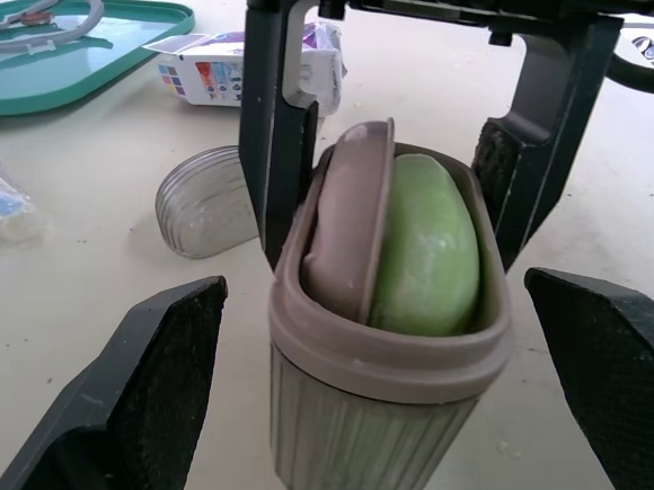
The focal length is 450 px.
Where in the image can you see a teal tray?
[87, 65]

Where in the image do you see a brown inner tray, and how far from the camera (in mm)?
[341, 232], 77 mm

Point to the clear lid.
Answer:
(205, 204)

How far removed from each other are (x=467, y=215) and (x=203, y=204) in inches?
5.08

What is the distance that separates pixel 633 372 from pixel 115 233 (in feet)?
0.669

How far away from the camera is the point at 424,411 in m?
0.072

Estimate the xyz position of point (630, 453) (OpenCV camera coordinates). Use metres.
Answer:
(0.046, 0.032, 0.065)

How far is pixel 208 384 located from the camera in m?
0.087

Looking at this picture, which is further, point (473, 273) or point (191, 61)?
point (191, 61)

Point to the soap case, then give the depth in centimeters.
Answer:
[381,457], 8.2 centimeters

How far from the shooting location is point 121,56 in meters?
0.320

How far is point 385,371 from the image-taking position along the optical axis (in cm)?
6.7

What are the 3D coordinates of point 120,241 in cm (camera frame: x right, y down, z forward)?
(-9.4, -0.1, 20.4)

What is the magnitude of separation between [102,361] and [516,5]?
92mm

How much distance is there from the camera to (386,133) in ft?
0.306

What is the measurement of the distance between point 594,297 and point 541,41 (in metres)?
0.056

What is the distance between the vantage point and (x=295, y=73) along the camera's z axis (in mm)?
97

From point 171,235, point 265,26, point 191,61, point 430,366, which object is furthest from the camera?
point 191,61

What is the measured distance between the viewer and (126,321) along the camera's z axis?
7.2cm

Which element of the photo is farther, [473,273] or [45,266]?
[45,266]

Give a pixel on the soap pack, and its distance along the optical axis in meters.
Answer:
[213,77], 0.272 meters

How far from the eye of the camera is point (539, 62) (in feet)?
0.319
